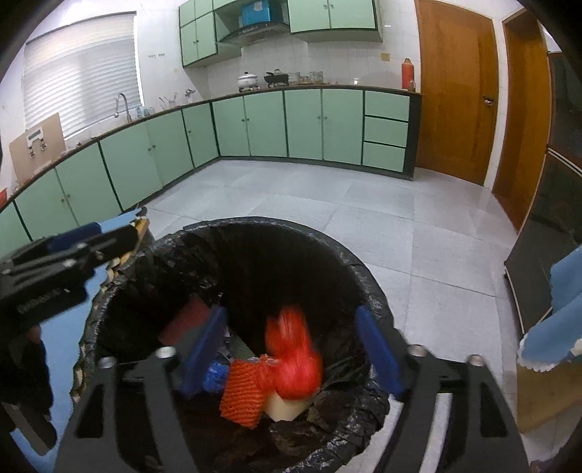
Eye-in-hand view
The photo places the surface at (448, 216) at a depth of 1.25 metres.
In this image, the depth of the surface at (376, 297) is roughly 0.20 metres.
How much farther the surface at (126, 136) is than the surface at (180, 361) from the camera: 1.23 metres.
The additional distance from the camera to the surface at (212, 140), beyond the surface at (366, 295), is 2.06 metres.
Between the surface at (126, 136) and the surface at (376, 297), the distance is 2.08 metres.
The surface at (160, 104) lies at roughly 1.87 metres from the camera.
